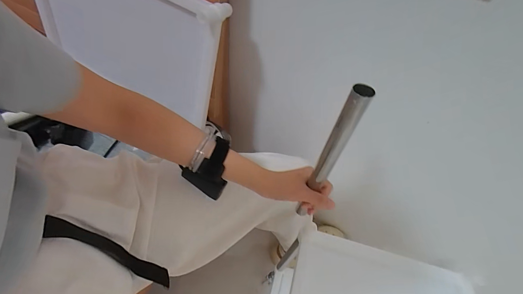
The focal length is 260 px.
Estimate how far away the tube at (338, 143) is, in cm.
35.2
